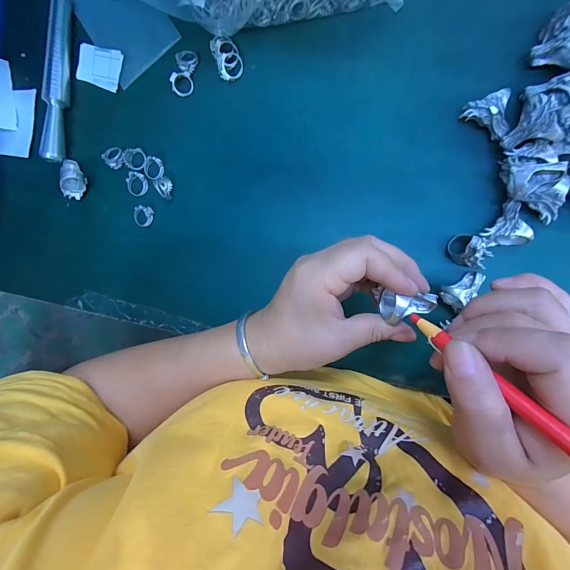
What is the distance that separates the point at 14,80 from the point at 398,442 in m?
0.515

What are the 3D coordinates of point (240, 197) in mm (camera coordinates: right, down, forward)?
(-44, -87, 300)

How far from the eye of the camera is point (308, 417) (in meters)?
0.188

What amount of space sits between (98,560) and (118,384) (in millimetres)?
137

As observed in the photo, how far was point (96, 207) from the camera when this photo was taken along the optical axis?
33.2 centimetres

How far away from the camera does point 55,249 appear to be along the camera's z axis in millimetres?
348

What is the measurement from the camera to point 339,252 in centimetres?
17.9

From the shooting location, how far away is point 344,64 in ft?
0.922

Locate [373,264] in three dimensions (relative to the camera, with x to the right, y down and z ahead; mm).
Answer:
(52, -12, 177)

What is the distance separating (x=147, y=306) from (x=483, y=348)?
1.004 ft

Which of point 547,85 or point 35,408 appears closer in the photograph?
point 35,408

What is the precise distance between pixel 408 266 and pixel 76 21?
412mm

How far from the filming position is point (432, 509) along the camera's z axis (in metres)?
0.157

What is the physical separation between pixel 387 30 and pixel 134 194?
0.289 metres

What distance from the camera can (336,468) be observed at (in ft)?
0.554

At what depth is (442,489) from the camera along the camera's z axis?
165 mm

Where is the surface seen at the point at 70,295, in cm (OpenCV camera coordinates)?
(-24.4, 1.2, 34.4)

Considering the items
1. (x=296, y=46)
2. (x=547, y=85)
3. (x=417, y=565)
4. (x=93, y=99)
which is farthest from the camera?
(x=93, y=99)

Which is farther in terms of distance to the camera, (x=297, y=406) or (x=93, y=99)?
(x=93, y=99)

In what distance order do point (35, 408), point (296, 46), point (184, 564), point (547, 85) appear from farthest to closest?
point (296, 46) → point (547, 85) → point (35, 408) → point (184, 564)

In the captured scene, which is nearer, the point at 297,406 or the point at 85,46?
the point at 297,406

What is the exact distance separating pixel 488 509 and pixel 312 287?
146 mm

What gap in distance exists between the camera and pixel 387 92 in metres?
0.272
